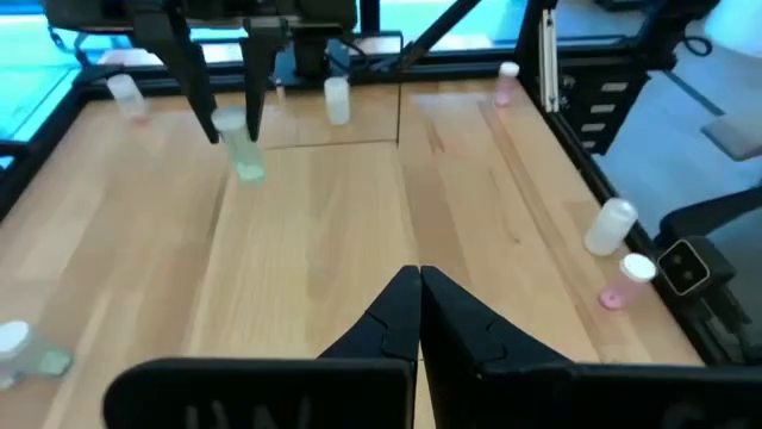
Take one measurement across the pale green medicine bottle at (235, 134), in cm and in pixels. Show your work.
Real size ~ 6.2 cm
Opposite edges: (225, 107), (253, 181)
Size in pixels = sqrt((253 - 225)**2 + (181 - 107)**2) = 79 px
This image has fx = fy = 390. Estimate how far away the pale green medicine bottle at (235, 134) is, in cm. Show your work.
Depth = focal length * real size / size in pixels = 390 * 6.2 / 79 = 30.6 cm
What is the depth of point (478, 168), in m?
0.517
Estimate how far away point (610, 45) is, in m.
0.735
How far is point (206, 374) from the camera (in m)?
0.035
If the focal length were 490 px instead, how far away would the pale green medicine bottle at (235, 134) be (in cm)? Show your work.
Depth = focal length * real size / size in pixels = 490 * 6.2 / 79 = 38.5 cm
